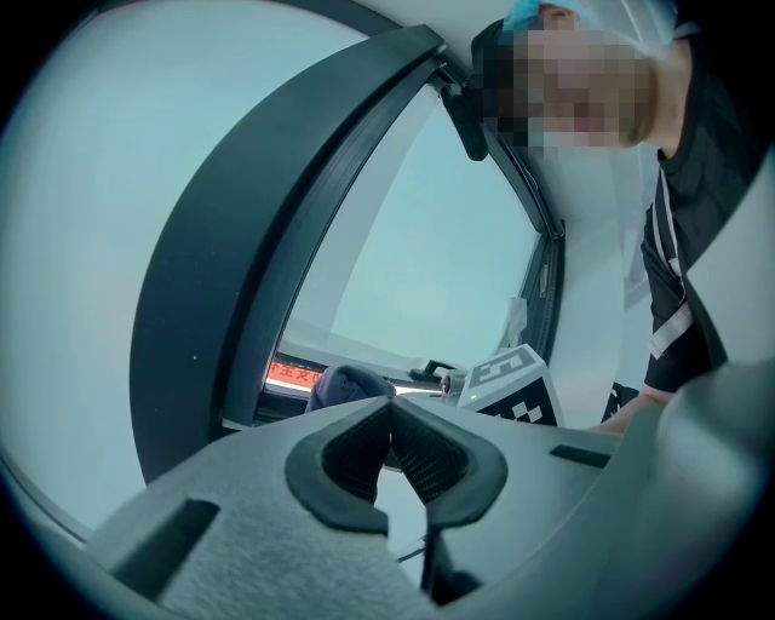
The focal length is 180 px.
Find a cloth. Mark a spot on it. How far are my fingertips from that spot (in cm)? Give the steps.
Where the fingertips would meet: pixel (400, 392), depth ≈ 11.0 cm
Cloth: pixel (345, 386), depth ≈ 16.4 cm
Ahead = object depth − fingertip depth = 16.4 − 11.0 = 5.4 cm
Right of the fingertips ≈ -4.8 cm
Down from the fingertips ≈ 2.1 cm
Distance = √(ahead² + right² + down²) = √(5.4² + (-4.8)² + 2.1²) = 7.5 cm
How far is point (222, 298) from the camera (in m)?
0.101
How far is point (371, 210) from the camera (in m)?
0.346
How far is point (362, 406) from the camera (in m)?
0.093
